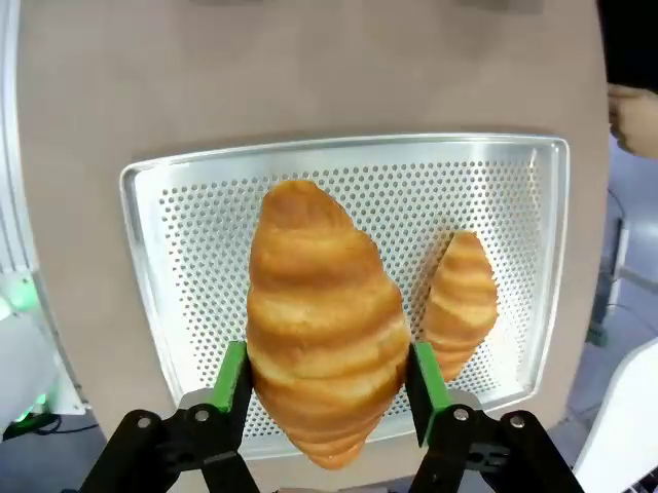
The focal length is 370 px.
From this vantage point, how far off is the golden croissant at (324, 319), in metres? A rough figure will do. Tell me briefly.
Approximately 0.11 meters.

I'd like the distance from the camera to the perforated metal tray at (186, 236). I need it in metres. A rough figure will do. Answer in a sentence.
It's about 0.29 meters away.

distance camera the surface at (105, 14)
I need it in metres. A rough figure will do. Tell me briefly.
Depth: 0.22 meters.

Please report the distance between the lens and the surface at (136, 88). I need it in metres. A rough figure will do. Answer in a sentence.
I'd say 0.25 meters.

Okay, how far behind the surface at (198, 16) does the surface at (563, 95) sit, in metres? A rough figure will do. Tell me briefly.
Just about 0.06 meters.

